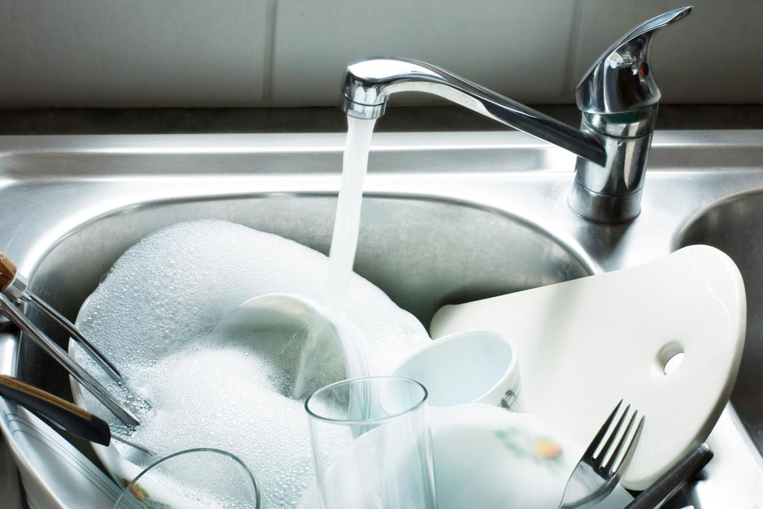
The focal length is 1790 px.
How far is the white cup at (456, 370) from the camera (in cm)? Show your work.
Opposite edges: (393, 372), (520, 378)
Physical size ~ 7.5 cm
Size in the image = sqrt((520 - 393)**2 + (378 - 372)**2) = 127 px
Distance = focal length * physical size / size in the image = 1790 * 7.5 / 127 = 105.7 cm
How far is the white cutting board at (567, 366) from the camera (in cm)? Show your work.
Opposite edges: (430, 335), (746, 335)
Physical size ~ 18.8 cm
Size in the image = 746 - 430 = 316 px
Distance = focal length * physical size / size in the image = 1790 * 18.8 / 316 = 106.5 cm
